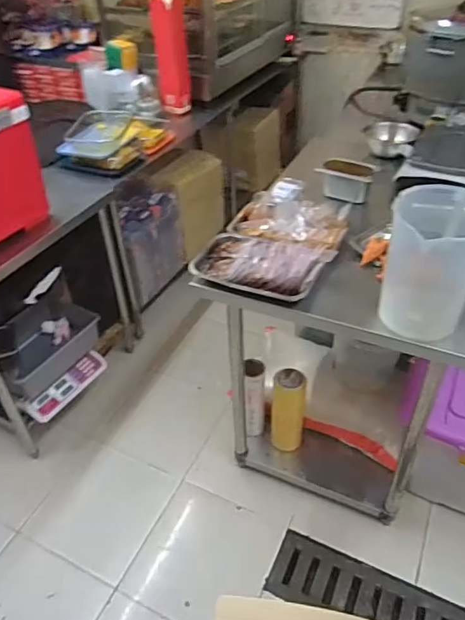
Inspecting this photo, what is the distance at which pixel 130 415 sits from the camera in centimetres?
201.1

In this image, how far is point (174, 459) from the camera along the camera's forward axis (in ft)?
5.869

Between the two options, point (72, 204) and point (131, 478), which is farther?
point (72, 204)

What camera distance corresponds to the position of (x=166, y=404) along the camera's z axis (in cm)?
208.1

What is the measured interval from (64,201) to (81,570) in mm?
1307

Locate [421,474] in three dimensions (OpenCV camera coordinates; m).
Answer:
(0.612, 0.533, 1.631)

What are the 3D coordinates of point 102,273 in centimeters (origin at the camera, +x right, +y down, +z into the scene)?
(-52.9, -14.9, 200.4)

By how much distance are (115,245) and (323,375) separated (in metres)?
0.942

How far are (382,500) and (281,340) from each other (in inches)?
27.50

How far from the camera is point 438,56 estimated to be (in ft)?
5.792

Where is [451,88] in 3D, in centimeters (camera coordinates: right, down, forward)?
(81.4, -82.4, 185.1)

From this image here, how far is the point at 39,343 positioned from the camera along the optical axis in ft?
5.952

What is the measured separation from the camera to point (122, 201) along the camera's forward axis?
1.982m

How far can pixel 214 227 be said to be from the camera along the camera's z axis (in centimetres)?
232.2

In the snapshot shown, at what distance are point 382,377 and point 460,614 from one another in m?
0.689

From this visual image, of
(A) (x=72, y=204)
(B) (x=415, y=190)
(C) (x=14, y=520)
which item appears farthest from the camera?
(A) (x=72, y=204)

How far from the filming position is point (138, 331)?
2.239 metres

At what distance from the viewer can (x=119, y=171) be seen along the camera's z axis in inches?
72.63

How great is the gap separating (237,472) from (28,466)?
2.486ft

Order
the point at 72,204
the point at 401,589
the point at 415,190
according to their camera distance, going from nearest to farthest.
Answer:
the point at 415,190, the point at 401,589, the point at 72,204

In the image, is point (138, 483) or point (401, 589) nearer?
point (401, 589)

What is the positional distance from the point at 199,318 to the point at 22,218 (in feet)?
3.312

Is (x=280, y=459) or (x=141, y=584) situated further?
(x=280, y=459)
